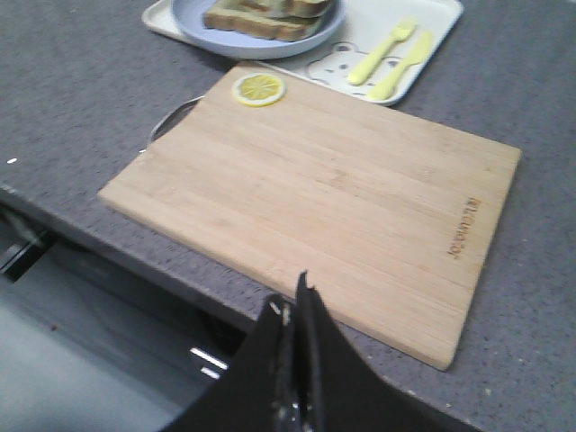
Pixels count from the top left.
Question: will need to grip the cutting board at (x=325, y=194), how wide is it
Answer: around 32.5 cm

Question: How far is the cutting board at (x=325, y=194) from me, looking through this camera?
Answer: around 40.3 cm

